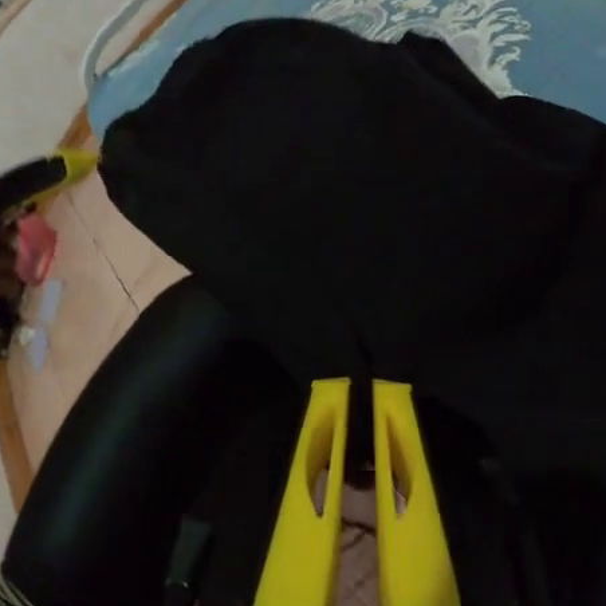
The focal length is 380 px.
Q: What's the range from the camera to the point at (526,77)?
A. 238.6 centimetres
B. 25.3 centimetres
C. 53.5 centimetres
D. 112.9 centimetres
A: B.
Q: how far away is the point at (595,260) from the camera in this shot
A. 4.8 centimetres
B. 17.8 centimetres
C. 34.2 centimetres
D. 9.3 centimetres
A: B.
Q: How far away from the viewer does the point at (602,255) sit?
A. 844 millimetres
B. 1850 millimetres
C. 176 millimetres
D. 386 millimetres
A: C.
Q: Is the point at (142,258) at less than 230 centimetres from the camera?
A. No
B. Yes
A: B.
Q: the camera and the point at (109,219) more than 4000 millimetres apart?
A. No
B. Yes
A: A.
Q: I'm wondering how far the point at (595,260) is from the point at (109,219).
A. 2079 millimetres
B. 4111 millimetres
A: A.
